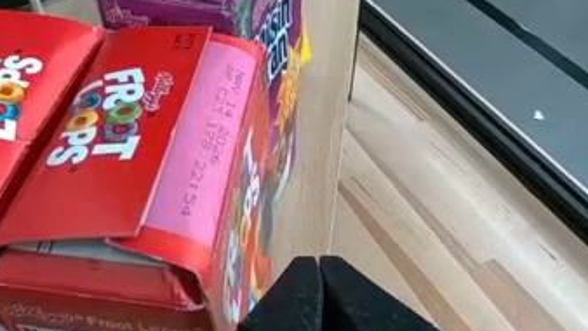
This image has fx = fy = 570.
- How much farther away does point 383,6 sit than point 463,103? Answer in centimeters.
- 185.8 centimetres.
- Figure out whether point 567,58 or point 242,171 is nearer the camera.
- Point 242,171.
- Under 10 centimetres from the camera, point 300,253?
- No.
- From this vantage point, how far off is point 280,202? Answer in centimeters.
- 26.5 centimetres.
